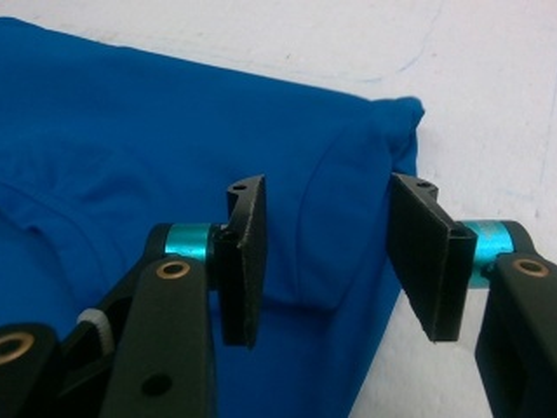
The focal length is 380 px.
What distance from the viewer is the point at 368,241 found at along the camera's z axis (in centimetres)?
13.6

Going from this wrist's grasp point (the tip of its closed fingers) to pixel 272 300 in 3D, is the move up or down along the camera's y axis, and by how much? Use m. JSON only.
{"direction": "down", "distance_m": 0.027}

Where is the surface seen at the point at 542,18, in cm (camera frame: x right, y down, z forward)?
(15.7, -11.4, 21.9)

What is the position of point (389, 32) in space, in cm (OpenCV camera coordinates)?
(7.0, -11.1, 23.5)

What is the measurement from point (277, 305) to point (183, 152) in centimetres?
9.2

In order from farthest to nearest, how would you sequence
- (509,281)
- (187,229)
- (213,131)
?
(213,131), (187,229), (509,281)

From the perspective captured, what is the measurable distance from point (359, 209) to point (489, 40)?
152 mm

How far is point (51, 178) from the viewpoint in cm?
19.1

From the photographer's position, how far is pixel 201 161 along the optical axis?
182 mm

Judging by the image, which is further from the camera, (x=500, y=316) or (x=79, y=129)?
(x=79, y=129)

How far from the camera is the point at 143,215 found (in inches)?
6.68

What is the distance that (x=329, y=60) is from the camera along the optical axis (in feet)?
0.75

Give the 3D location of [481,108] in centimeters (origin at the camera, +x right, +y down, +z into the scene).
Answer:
(10.1, -5.0, 18.4)

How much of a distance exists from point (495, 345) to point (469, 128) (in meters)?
0.14

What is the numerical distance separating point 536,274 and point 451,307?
0.02 metres

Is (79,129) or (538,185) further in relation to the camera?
(79,129)

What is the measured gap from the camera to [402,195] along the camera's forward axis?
9.8cm

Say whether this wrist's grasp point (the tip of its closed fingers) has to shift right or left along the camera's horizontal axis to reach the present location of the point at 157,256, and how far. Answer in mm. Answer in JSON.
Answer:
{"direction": "left", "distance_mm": 37}

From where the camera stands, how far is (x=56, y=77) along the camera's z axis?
0.771 ft

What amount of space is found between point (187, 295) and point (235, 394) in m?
0.07

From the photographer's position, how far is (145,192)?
0.18 metres

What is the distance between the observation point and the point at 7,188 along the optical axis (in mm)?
188

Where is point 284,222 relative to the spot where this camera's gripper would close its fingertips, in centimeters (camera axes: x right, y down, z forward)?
(-1.0, -0.1, 3.7)

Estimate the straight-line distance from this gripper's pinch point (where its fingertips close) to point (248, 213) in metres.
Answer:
0.03

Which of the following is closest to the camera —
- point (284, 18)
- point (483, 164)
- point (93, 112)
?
point (483, 164)

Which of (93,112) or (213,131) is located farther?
(93,112)

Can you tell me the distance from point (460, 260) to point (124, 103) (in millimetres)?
198
